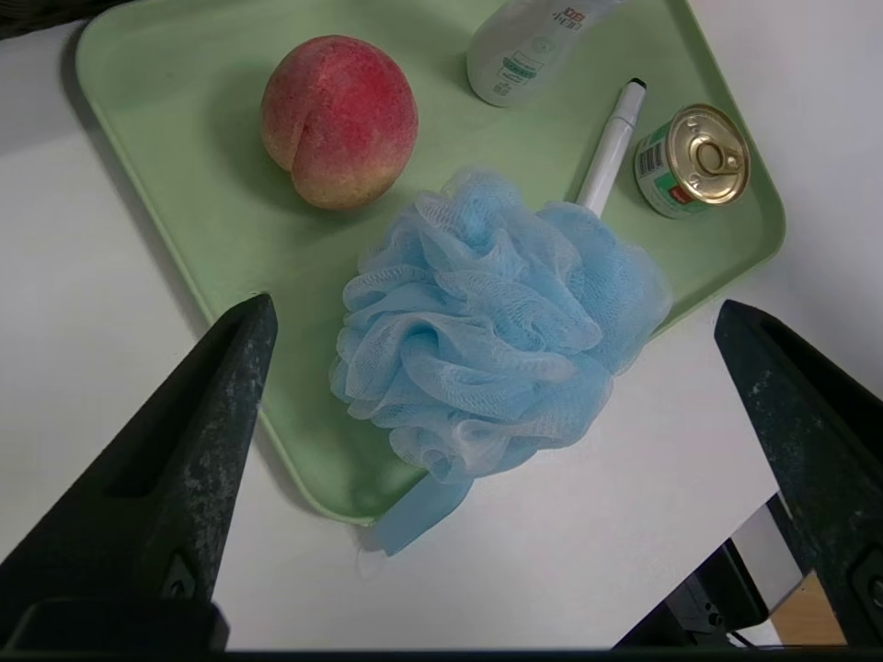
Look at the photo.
In the camera image, which way does the gripper travel when it goes straight from the peach over to the bottle at (524, 39): right or left? Answer: right
With x set to the bottle at (524, 39)'s center column, would img[:, :x] contain the peach's center? Answer: yes
